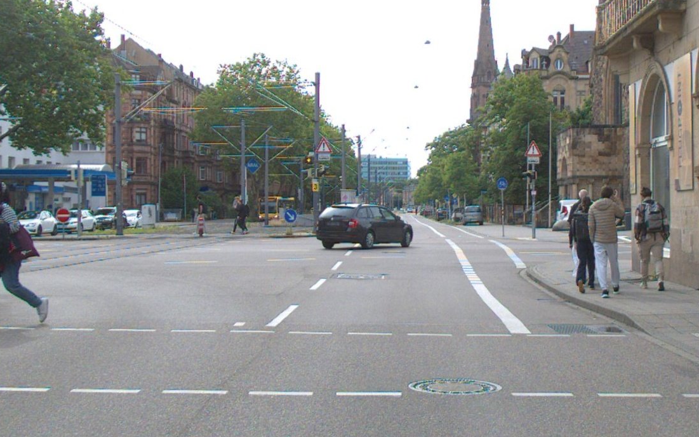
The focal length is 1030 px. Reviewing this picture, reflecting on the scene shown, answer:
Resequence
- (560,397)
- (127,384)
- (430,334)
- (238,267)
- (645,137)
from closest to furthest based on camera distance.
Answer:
(560,397) < (127,384) < (430,334) < (645,137) < (238,267)

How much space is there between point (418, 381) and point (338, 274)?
47.9ft

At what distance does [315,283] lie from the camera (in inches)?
801

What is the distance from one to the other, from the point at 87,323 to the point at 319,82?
126 feet

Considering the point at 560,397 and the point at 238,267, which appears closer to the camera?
the point at 560,397

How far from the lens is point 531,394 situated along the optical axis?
8.11 m

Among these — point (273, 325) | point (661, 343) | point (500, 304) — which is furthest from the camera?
point (500, 304)

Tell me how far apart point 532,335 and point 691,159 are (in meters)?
6.56

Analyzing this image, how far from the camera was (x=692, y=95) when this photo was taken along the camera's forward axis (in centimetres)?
1684

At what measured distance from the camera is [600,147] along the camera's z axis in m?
71.0

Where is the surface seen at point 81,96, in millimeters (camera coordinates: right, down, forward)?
(-19166, -8334, 75100)

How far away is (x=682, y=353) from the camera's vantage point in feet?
33.9

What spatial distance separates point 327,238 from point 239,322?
2039 cm

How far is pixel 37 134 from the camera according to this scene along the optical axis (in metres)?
78.4

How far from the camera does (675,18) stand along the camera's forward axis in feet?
57.2

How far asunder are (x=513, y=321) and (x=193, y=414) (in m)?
6.93

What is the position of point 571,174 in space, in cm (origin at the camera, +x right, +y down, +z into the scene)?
(1562, -295, 7122)

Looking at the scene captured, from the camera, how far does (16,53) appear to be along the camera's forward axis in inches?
3124

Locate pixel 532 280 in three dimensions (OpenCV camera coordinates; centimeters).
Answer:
(401, 129, 2223)

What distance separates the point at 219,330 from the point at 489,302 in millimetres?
5942

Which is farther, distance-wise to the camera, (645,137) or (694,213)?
(645,137)

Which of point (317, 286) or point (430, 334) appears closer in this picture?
point (430, 334)

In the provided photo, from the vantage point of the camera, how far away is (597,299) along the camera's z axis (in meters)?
16.2
